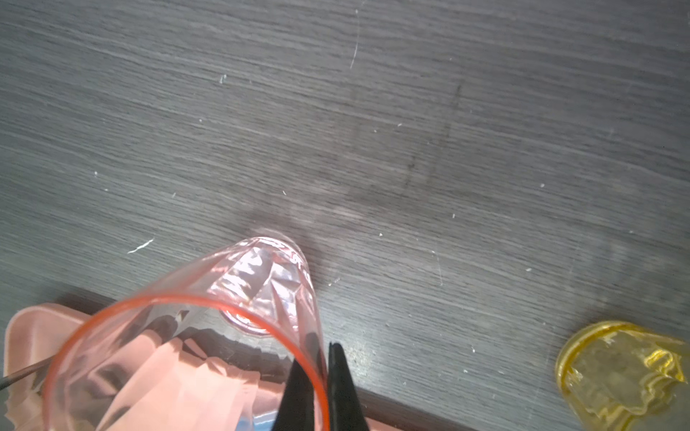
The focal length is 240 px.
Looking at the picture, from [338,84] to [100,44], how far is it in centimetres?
15.6

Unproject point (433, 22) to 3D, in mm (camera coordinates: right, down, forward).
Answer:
(56, -100, 132)

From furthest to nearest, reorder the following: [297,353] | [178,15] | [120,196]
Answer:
[120,196]
[178,15]
[297,353]

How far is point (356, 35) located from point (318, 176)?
0.256 feet

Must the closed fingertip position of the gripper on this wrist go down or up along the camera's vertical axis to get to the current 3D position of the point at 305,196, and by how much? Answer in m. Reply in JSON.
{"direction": "up", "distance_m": 0.063}

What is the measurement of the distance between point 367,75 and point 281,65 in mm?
51

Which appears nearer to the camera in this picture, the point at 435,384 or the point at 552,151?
the point at 552,151

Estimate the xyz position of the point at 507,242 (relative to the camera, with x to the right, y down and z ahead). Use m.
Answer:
(0.104, 0.014, 0.142)

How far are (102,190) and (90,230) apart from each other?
0.030m

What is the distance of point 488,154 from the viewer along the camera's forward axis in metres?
0.138

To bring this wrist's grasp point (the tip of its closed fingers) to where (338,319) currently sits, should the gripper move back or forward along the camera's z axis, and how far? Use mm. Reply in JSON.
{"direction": "forward", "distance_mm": 67}

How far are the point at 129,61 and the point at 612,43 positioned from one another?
10.88 inches

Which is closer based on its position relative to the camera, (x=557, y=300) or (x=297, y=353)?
(x=297, y=353)

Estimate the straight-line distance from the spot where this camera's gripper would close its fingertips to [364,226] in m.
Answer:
0.075

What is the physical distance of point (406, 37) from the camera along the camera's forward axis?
13.5 centimetres

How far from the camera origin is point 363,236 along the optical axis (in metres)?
0.152

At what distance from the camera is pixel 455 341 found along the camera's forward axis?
0.154 metres

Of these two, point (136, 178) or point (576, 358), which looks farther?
point (136, 178)

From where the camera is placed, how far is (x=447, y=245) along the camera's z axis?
5.78 inches

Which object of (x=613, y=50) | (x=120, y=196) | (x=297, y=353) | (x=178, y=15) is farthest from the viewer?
(x=120, y=196)

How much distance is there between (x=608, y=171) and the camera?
0.132m

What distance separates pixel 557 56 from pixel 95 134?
0.284m

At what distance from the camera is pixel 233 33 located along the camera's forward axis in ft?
0.476

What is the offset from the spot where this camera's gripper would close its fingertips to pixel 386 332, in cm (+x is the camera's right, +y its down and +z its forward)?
(3.7, 2.1, 6.4)

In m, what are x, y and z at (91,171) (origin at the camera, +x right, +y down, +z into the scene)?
(-0.167, -0.030, 0.167)

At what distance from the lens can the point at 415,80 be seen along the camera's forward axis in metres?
0.137

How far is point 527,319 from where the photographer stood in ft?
0.482
